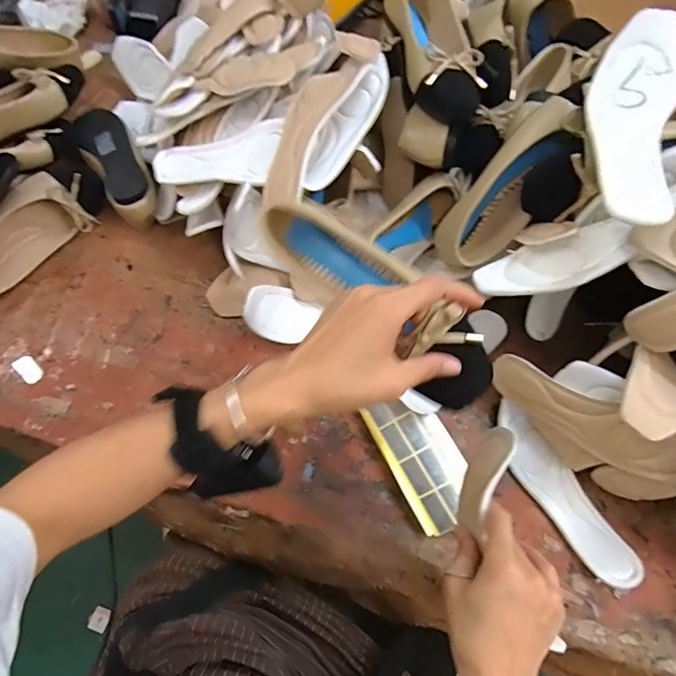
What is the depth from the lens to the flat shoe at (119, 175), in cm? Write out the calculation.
Opposite edges: (87, 110), (149, 225)
Actual size across the view ≈ 18.4 cm
Apparent size = √((149 - 87)² + (225 - 110)²) = 131 px
Focal length ≈ 430 px
Distance from the camera = focal length · actual size / apparent size = 430 · 18.4 / 131 = 60.4 cm
